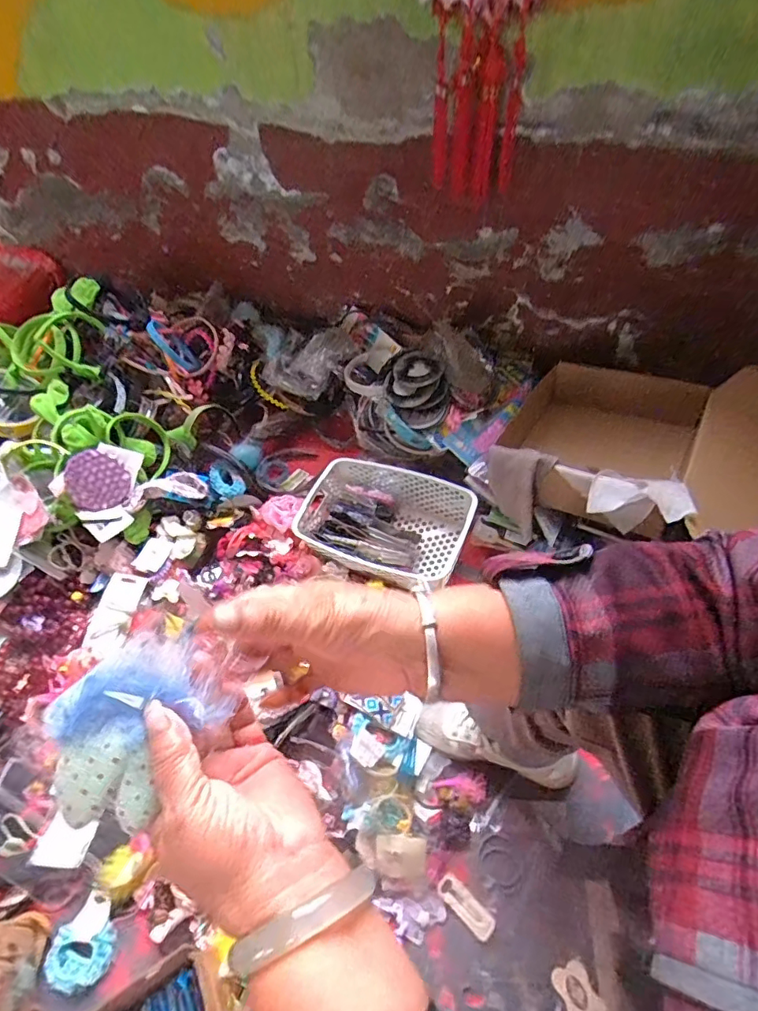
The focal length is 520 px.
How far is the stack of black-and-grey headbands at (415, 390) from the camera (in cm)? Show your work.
Endpoints: (416, 349), (417, 431)
Real size ≈ 14.9 cm
Size in the image = sqrt((417 - 416)^2 + (431 - 349)^2) = 82 px
Distance = focal length * real size / size in the image = 520 * 14.9 / 82 = 94.5 cm
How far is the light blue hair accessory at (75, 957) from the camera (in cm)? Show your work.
Endpoints: (44, 960), (112, 960)
Real size ≈ 8.3 cm
Size in the image = 112 - 44 = 68 px
Distance = focal length * real size / size in the image = 520 * 8.3 / 68 = 63.5 cm
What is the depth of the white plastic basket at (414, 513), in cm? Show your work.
Endpoints: (305, 496), (462, 550)
Real size ≈ 30.4 cm
Size in the image = sqrt((462 - 305)^2 + (550 - 496)^2) = 166 px
Distance = focal length * real size / size in the image = 520 * 30.4 / 166 = 95.2 cm
